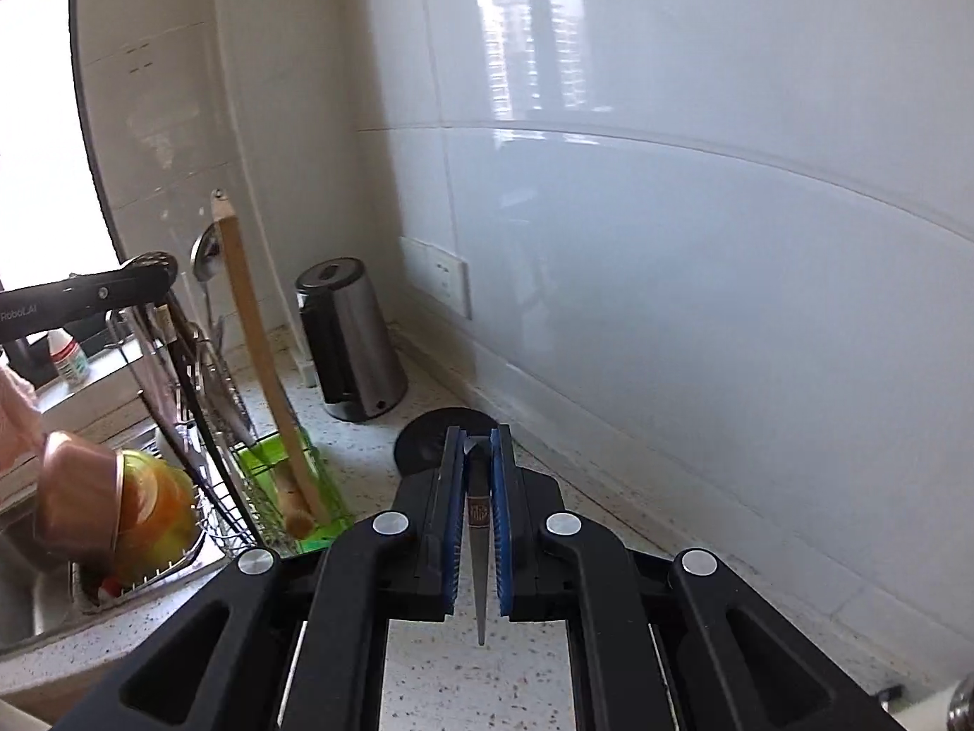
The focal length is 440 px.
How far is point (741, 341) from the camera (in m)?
0.295
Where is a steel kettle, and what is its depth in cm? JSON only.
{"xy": [352, 344], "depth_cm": 63.7}
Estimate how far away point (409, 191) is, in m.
0.604
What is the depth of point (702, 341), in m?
0.326
